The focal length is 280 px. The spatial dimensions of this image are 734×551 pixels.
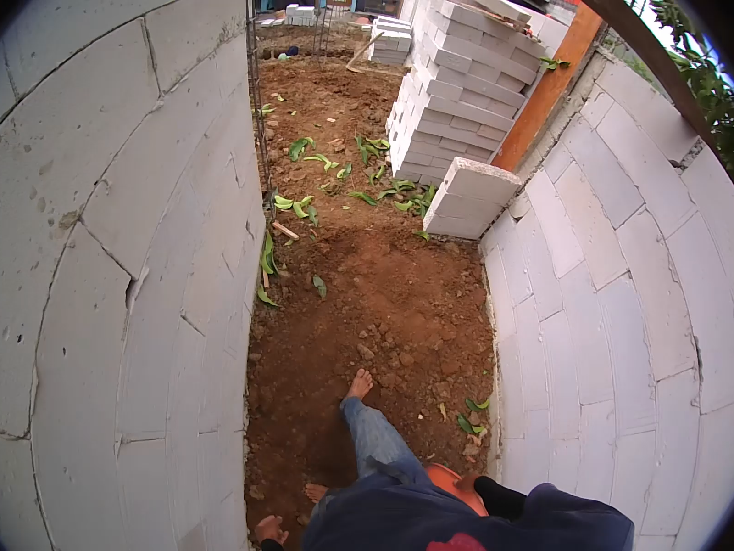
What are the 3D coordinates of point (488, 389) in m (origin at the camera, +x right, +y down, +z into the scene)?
(0.684, 0.623, 1.373)

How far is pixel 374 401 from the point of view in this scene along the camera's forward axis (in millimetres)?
1241

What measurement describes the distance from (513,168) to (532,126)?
0.284m

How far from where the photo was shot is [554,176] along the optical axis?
1.055m

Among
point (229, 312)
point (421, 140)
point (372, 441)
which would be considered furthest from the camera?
point (421, 140)

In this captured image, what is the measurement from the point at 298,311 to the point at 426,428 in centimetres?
88.9

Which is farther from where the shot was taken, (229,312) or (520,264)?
(520,264)

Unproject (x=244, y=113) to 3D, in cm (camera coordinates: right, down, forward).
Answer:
(-43.6, -60.3, 84.0)

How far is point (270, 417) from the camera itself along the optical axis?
1.123m

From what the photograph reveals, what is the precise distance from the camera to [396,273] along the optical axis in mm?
1585

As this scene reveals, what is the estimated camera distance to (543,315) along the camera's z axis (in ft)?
3.696

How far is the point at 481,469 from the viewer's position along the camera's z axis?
114.6 centimetres

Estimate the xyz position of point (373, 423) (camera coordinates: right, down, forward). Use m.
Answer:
(0.025, 0.445, 0.768)

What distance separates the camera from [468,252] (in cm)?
175.4

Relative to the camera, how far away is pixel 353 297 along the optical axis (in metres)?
1.515

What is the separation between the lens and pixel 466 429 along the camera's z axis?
4.185 ft

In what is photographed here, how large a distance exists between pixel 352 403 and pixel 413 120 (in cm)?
154.0

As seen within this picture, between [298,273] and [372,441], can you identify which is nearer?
[372,441]

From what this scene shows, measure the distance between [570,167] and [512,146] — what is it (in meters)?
0.483

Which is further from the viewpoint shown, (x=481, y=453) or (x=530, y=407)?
(x=481, y=453)

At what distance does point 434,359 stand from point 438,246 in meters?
0.691

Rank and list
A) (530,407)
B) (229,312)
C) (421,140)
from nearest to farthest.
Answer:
1. (229,312)
2. (530,407)
3. (421,140)

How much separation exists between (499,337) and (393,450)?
3.525ft
